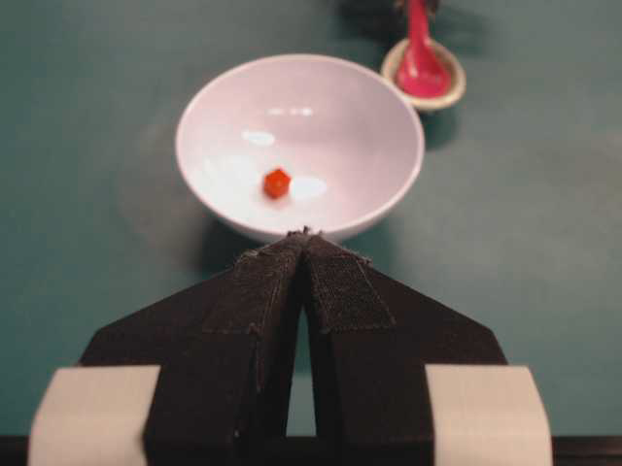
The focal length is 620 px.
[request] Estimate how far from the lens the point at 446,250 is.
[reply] 37.7 centimetres.
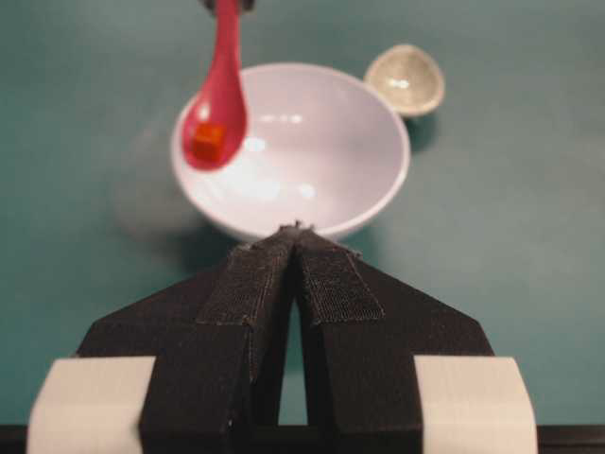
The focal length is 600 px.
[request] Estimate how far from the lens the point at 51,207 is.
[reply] 40.1 centimetres.
